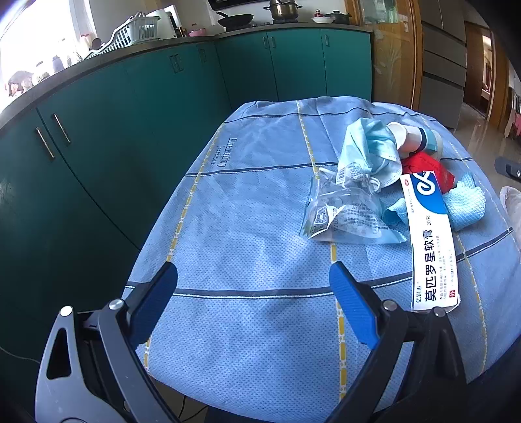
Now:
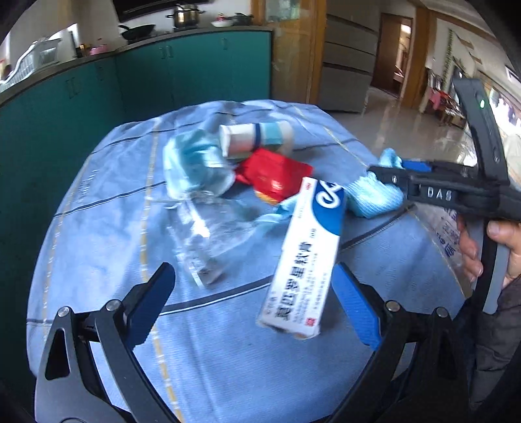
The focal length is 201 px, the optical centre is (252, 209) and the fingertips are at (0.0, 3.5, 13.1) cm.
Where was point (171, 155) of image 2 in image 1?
[356, 137]
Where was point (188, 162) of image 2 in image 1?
[368, 148]
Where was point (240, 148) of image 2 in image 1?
[411, 147]
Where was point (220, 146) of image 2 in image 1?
[395, 141]
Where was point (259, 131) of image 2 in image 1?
[423, 135]
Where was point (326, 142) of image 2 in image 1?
[452, 156]
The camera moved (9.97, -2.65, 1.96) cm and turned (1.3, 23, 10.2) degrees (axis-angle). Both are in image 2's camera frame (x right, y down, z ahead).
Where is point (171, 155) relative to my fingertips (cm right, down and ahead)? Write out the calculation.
In image 1: (356, 137)
Lens distortion: too large to triangulate
Depth ≈ 18.4 cm
Right of the camera ≈ -8.1 cm
Down from the camera ≈ -5.4 cm
Offset = (right, down, depth) - fingertips = (-8.1, -5.4, 18.4) - (0.0, 3.5, 13.1) = (-8.1, -8.9, 5.3) cm
Would closing now pinch that exact spot? no
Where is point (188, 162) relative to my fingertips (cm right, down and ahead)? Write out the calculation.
In image 1: (368, 148)
Lens distortion: too large to triangulate
Depth ≈ 19.2 cm
Right of the camera ≈ -6.4 cm
Down from the camera ≈ -4.7 cm
Offset = (right, down, depth) - fingertips = (-6.4, -4.7, 19.2) - (0.0, 3.5, 13.1) = (-6.4, -8.2, 6.1) cm
Would closing now pinch that exact spot? no
